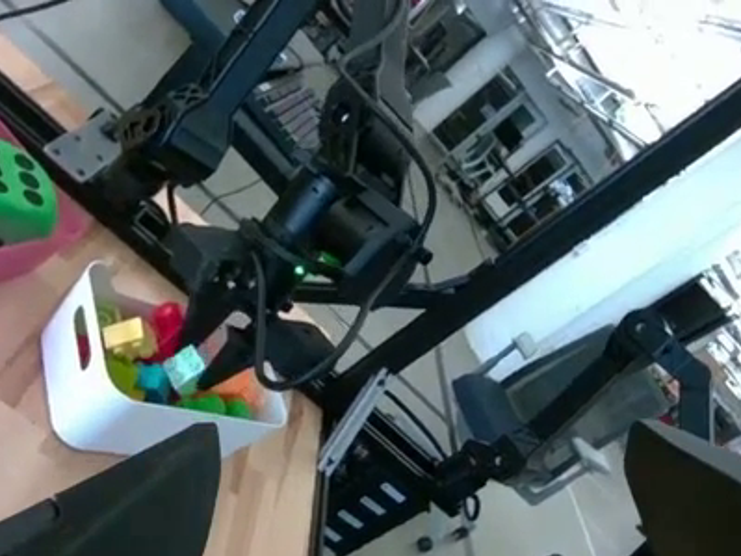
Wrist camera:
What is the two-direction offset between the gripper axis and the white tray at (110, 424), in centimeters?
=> 20.7 left, 15.6 down
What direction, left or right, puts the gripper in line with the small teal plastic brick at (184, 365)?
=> left
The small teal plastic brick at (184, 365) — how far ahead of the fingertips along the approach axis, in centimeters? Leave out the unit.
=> 37.8
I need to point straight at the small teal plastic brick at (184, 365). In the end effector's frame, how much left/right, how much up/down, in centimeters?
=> 17.2 left, 14.0 down
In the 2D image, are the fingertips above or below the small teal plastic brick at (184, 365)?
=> Below
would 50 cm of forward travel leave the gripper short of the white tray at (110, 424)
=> No
